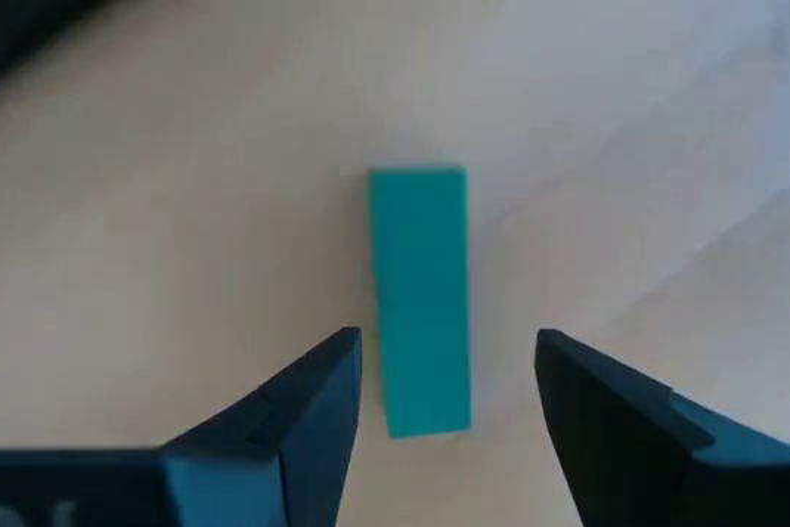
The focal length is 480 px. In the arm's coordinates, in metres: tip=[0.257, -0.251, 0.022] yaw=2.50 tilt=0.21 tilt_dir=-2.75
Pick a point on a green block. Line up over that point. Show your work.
Green block: at (421, 300)
Where the gripper would land: (436, 310)
Offset right in the image ≈ -0.005 m
Offset up in the image ≈ 0.003 m
Image right, in the arm's axes = (cos(yaw), sin(yaw)) = (cos(2.50), sin(2.50)) = (-0.801, 0.598)
Image up, in the arm's axes = (-sin(yaw), cos(yaw)) = (-0.598, -0.801)
Move = offset right × image right + offset up × image up = -0.005 × (-0.801, 0.598) + 0.003 × (-0.598, -0.801) = (0.002, -0.005) m
New position = tip + move = (0.257, -0.251) + (0.002, -0.005) = (0.259, -0.256) m
Length of the move = √(0.002² + (-0.005)²) = 0.005 m
Lined up before moving (within 0.02 m)? 0.005 < 0.02, so yes
